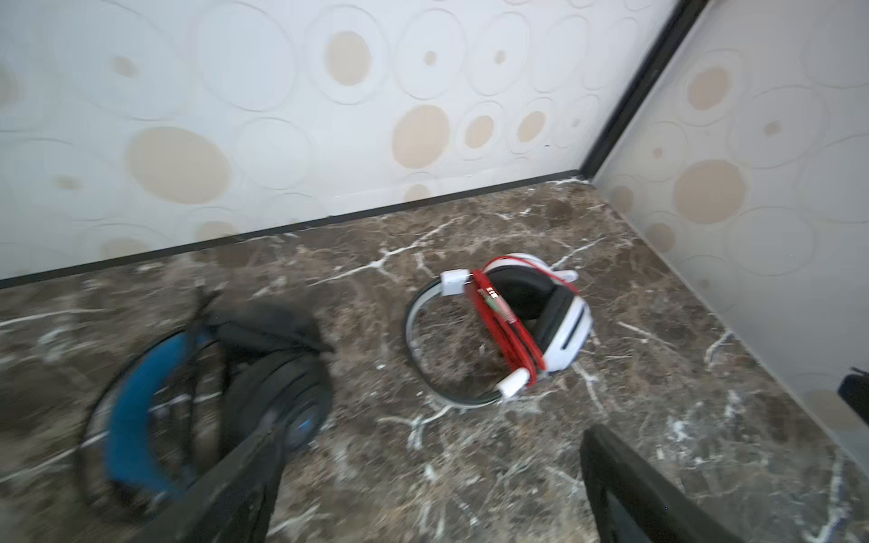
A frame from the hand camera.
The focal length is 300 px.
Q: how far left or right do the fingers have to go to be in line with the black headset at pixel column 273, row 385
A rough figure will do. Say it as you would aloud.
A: Left by thirteen centimetres.
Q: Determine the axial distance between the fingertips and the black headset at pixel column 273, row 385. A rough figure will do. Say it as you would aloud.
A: Thirteen centimetres.
